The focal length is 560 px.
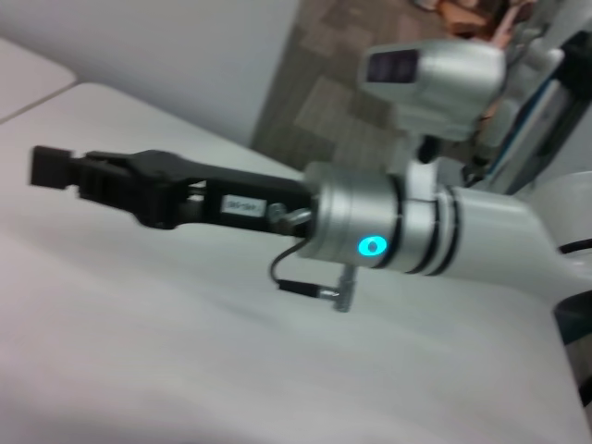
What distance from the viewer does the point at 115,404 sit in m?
0.33

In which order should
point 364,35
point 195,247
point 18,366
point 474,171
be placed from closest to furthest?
point 18,366 → point 195,247 → point 474,171 → point 364,35

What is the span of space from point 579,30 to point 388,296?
1.42m

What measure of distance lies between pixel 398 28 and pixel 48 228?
4617mm

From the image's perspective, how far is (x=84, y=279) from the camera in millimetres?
403

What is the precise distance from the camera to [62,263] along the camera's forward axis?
408 mm

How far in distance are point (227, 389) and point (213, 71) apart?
40.2cm

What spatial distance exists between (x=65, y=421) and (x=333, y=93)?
107.21 inches

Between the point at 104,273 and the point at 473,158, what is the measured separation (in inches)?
62.73

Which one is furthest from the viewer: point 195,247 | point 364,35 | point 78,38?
point 364,35

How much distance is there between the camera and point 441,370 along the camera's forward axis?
1.525 ft

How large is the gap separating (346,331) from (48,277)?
0.23 meters

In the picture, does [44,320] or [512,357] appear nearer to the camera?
[44,320]

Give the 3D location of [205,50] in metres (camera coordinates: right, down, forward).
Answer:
(-0.094, -0.197, 0.639)

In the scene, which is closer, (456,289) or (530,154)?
(456,289)

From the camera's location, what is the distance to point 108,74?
67.7 cm

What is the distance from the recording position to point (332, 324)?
1.514 feet

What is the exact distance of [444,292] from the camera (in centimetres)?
55.9

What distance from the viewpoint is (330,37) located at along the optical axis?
12.160 feet

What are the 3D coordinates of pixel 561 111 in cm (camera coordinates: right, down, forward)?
(88.1, -36.8, 184.2)

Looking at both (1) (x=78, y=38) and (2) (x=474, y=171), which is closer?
(1) (x=78, y=38)

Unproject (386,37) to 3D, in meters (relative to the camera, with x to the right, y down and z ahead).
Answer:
(0.722, -1.405, 4.242)

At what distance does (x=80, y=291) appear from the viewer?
1.288 feet
